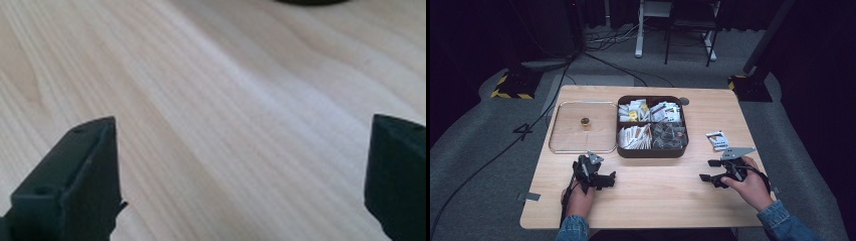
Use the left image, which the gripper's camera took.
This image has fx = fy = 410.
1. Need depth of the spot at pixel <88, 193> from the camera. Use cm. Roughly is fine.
Estimated at 8 centimeters.
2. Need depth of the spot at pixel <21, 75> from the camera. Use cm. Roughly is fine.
Estimated at 19 centimeters.
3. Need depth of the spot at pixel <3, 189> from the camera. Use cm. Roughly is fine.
Estimated at 16 centimeters.
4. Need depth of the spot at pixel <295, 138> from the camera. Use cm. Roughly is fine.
Estimated at 16 centimeters.
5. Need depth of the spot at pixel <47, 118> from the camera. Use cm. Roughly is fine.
Estimated at 17 centimeters.
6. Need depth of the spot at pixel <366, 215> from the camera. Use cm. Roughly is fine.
Estimated at 14 centimeters.
